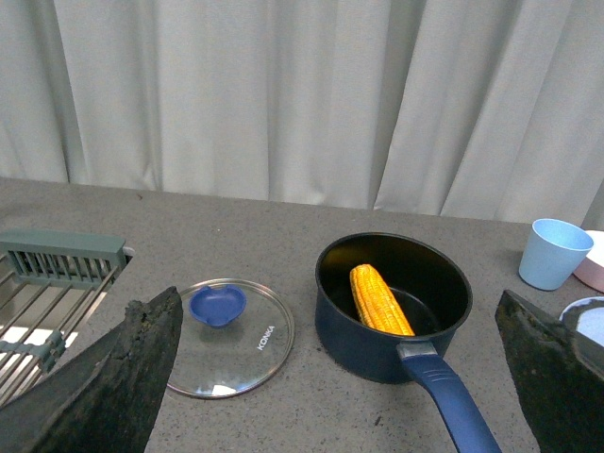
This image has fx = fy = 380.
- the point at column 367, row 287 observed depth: 43.8 cm
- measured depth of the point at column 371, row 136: 62.7 cm
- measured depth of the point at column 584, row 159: 63.5 cm
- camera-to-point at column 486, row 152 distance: 62.7 cm
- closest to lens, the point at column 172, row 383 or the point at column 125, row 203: the point at column 172, row 383
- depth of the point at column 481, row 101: 59.9 cm
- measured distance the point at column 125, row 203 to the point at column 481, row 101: 63.6 cm
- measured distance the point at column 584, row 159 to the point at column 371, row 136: 36.7 cm
